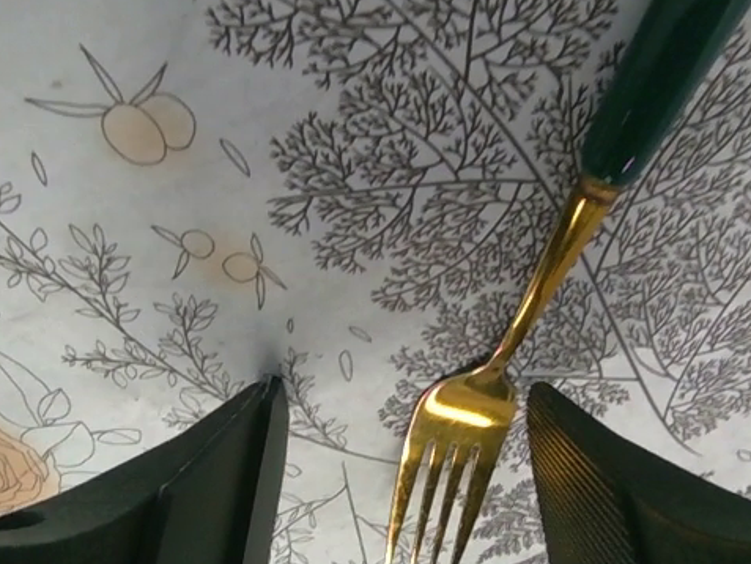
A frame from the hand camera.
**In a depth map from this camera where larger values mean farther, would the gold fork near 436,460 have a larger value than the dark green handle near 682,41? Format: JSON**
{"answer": "yes"}

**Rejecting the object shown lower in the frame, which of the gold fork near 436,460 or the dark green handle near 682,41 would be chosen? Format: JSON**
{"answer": "the dark green handle"}

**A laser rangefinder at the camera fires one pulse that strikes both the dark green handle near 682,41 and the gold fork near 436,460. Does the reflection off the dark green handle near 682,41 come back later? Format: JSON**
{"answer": "no"}

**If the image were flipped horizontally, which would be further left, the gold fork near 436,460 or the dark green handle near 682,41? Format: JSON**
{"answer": "the dark green handle"}

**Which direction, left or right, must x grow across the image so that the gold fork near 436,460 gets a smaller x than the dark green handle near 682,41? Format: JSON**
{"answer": "right"}

